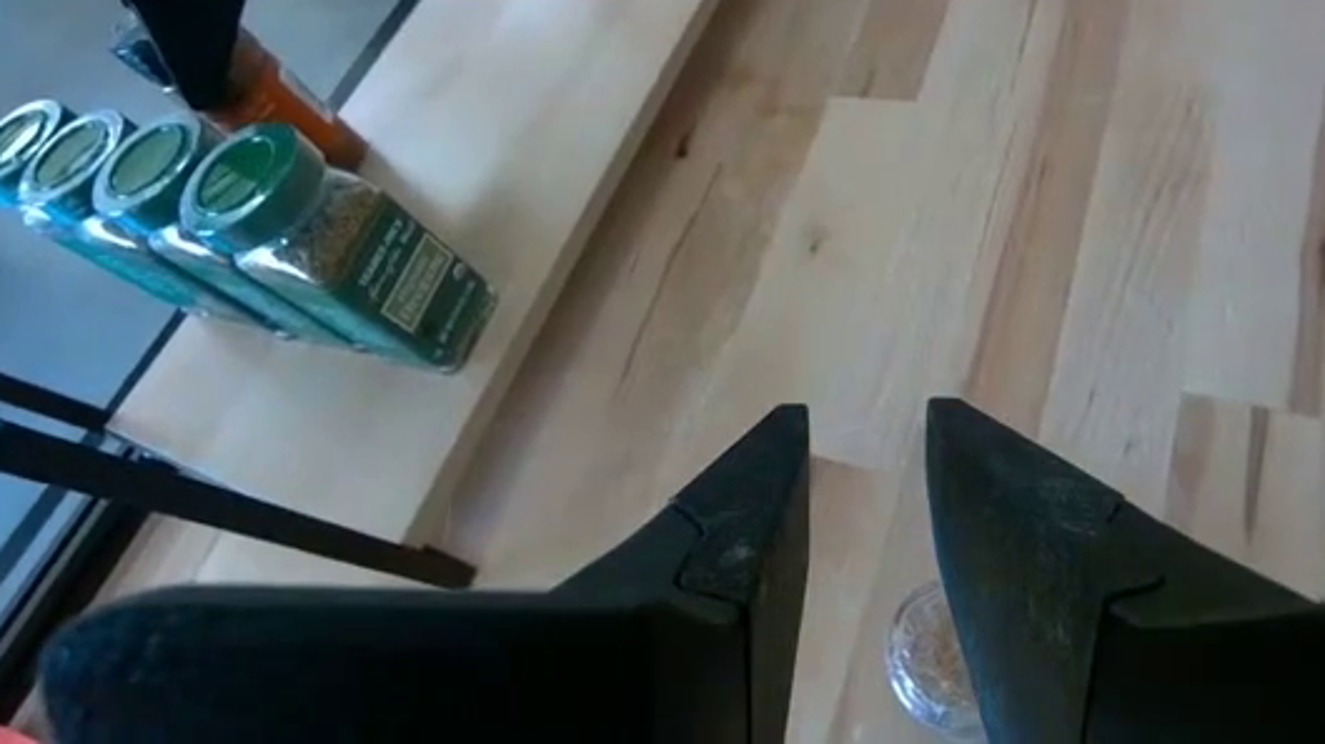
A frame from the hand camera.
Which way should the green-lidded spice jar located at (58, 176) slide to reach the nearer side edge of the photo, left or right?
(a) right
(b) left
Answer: b
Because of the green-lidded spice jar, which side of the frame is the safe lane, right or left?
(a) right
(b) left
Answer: a
